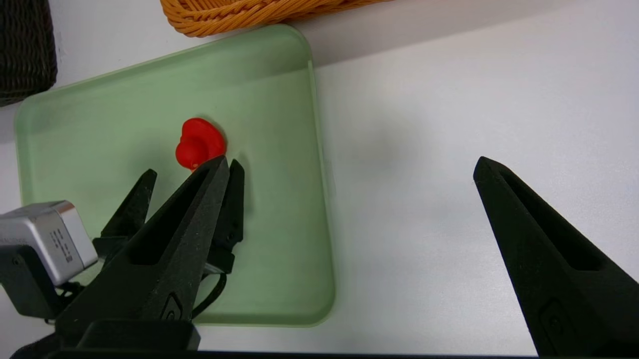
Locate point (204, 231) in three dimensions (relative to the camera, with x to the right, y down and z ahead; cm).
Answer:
(-3.8, 1.6, 10.3)

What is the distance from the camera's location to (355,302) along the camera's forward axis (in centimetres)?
28.1

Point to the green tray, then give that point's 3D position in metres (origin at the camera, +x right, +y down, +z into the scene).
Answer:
(279, 70), at (-0.040, -0.104, 0.303)

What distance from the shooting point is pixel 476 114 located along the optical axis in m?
0.255

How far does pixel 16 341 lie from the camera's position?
40.7 cm

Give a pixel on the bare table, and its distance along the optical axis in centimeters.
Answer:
(449, 125), 26.0 centimeters

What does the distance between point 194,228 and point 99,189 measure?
1.142 ft

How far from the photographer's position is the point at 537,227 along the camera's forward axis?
7.9 cm

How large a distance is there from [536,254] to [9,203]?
1.849 ft

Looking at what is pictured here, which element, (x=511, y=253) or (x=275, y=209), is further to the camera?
(x=275, y=209)

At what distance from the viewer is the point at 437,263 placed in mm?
262

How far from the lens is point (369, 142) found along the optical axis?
279 mm

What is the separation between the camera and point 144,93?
349 millimetres

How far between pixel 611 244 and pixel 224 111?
0.335m

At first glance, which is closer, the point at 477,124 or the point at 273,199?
the point at 477,124

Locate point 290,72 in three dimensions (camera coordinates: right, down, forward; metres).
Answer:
(-0.029, -0.101, 0.300)

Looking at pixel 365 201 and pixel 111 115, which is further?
pixel 111 115

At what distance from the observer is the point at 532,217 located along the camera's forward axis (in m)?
0.082

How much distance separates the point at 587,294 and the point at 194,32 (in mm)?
255
